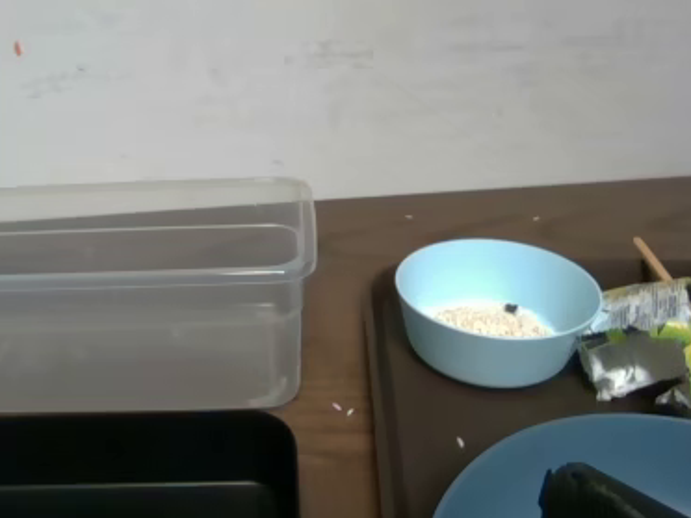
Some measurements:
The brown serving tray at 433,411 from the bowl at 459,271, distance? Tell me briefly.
Looks like 11.6 centimeters.
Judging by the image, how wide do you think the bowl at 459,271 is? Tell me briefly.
Best guess: 11.2 centimeters.
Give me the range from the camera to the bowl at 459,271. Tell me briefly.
The depth is 41.9 centimeters.
